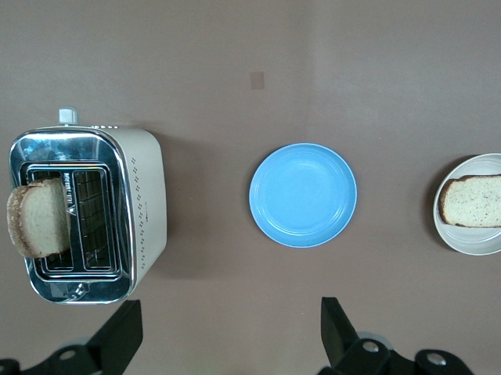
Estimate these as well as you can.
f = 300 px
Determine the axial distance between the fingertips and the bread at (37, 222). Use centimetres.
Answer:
21.3 cm
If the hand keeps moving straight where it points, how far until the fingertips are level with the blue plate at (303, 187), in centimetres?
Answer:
41.3 cm
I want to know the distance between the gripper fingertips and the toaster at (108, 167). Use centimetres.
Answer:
29.9 cm
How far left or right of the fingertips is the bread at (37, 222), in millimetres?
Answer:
left: 261 mm
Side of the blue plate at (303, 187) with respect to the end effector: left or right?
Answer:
right
